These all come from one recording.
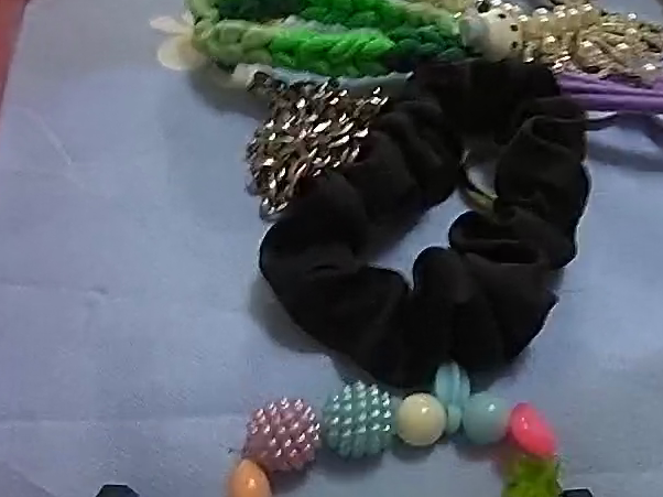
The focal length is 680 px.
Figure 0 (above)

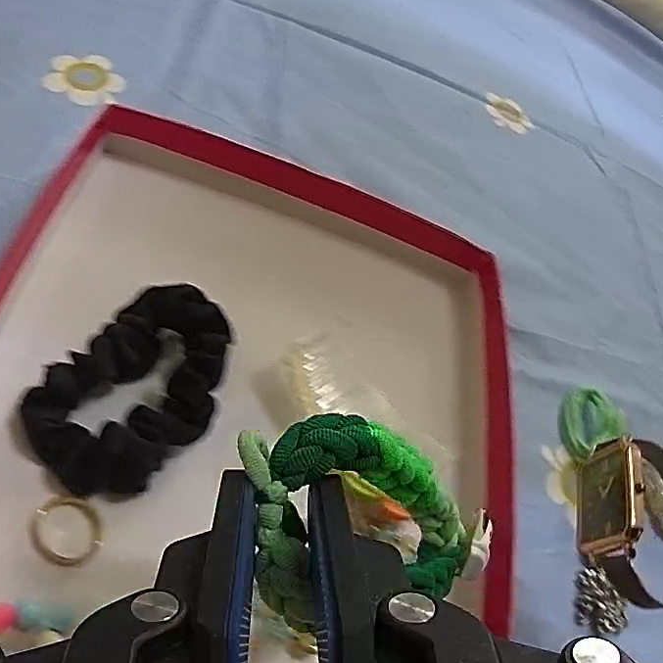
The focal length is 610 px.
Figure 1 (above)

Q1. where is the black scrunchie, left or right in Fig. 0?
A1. Right

